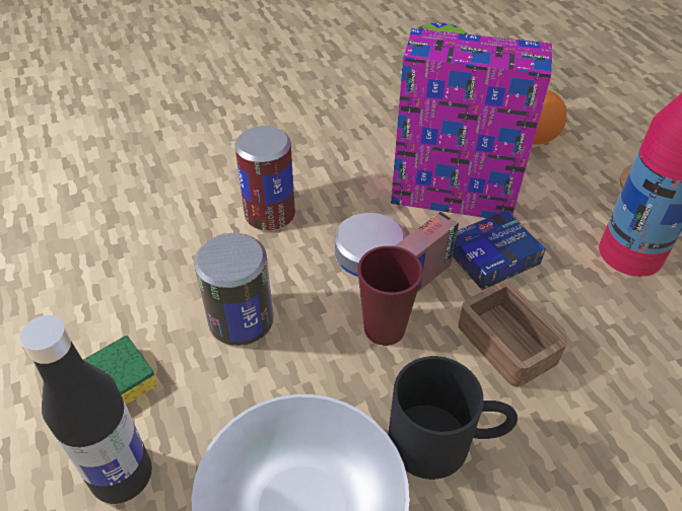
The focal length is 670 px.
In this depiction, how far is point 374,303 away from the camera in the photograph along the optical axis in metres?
0.677

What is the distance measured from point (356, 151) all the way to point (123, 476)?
1.809 ft

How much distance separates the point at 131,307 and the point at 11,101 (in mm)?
490

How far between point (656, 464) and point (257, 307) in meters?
0.417

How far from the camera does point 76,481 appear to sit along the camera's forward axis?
24.87 inches

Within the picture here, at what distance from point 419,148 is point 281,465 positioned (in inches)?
15.82

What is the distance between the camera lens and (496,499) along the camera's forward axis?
0.625 meters

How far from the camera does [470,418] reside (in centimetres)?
63.9

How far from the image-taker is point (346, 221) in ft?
2.682

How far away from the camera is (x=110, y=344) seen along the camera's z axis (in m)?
0.705

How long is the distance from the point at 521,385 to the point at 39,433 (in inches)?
19.42

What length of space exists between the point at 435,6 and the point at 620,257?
2.156ft

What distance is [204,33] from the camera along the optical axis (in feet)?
3.864

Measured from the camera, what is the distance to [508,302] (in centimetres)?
75.8

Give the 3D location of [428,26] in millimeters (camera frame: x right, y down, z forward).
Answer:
(121, -317, 934)

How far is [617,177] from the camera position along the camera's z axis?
0.925m

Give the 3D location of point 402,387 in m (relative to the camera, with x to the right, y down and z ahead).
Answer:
(0.058, 0.125, 0.635)

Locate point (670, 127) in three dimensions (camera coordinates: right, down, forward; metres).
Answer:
(0.326, -0.127, 0.676)
